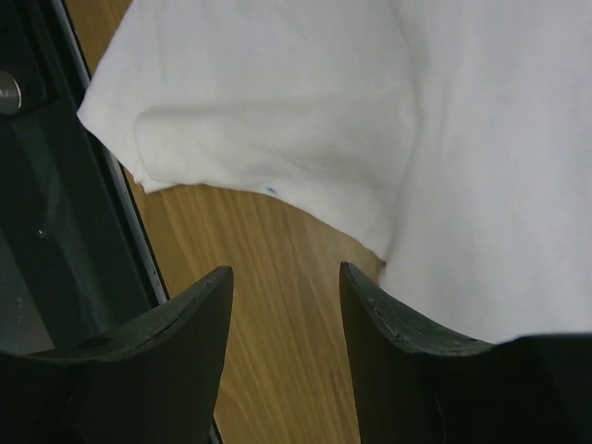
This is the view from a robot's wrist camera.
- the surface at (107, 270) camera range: 28.6 cm
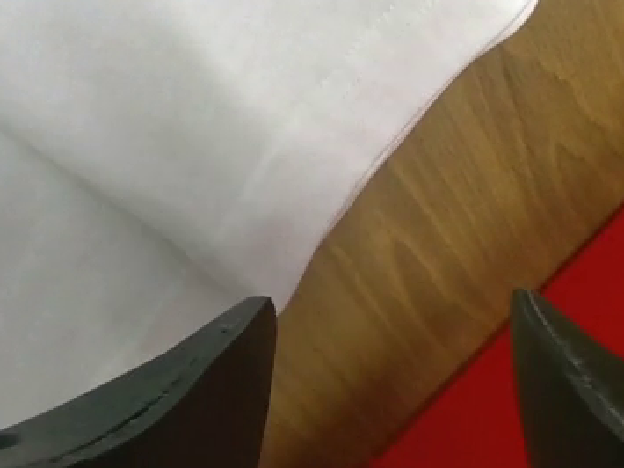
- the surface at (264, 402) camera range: 14.5 cm
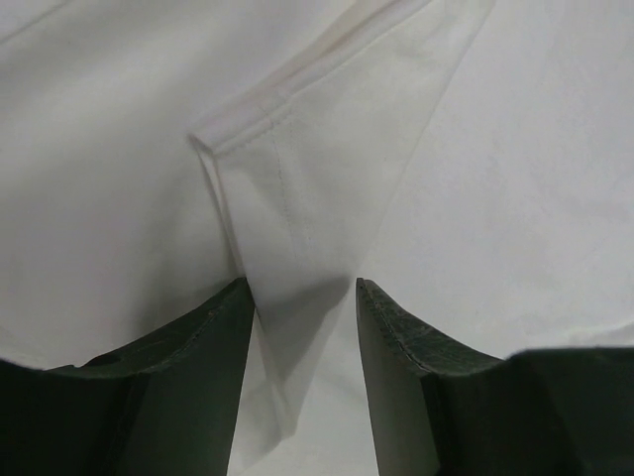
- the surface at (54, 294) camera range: 13.6 cm
